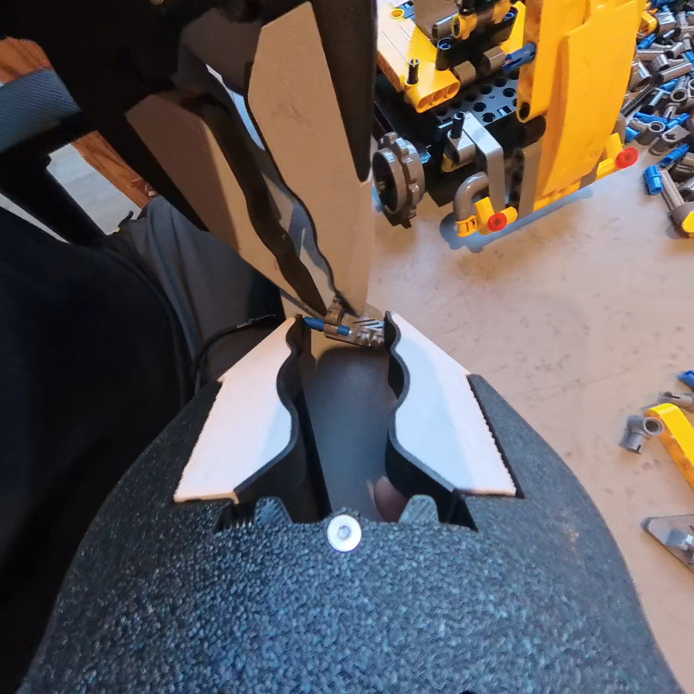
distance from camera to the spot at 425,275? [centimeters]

I'd estimate 15.8 cm.

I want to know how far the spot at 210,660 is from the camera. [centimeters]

I'd estimate 3.8 cm.

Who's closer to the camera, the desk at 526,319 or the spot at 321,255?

The spot at 321,255 is nearer.

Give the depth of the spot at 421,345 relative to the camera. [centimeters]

It's 11.1 cm away.

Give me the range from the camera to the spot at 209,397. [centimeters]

Around 8.6 cm.

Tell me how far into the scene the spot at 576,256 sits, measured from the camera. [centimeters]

14.9 cm, roughly.

